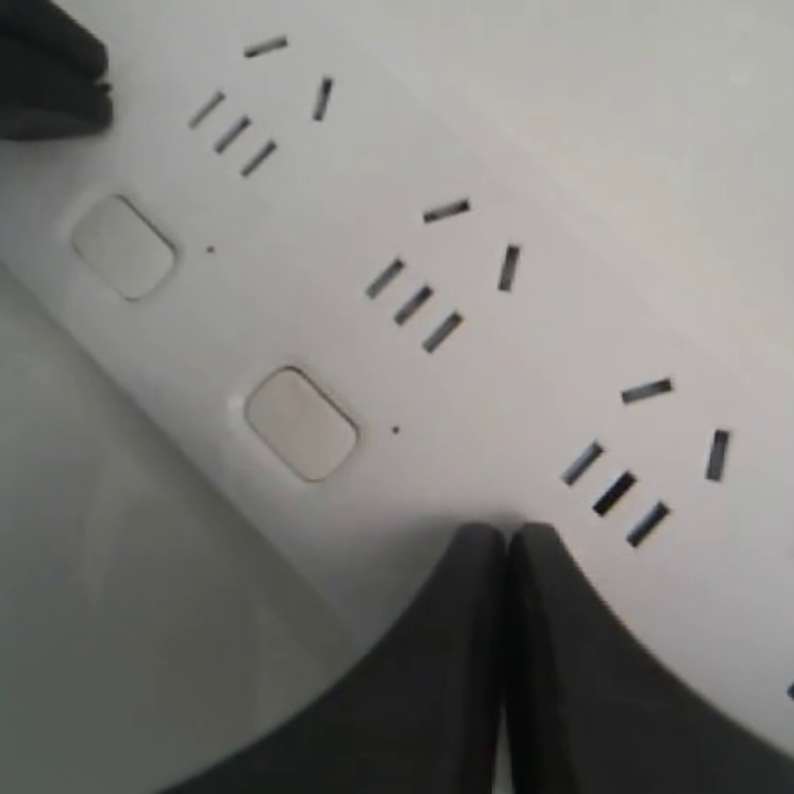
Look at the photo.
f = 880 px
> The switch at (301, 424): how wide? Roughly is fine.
1 centimetre.
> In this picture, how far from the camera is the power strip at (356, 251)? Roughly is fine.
13 centimetres.
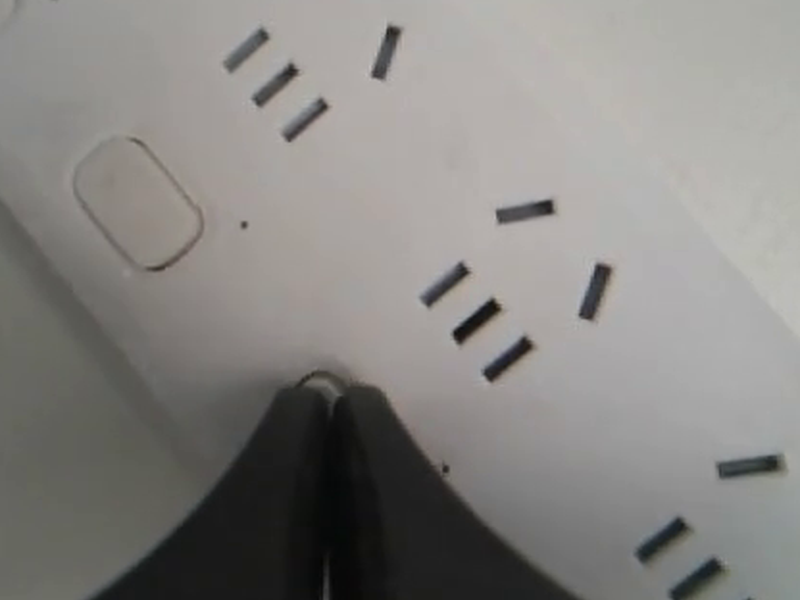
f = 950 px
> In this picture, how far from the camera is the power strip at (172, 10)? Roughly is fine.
13 centimetres.
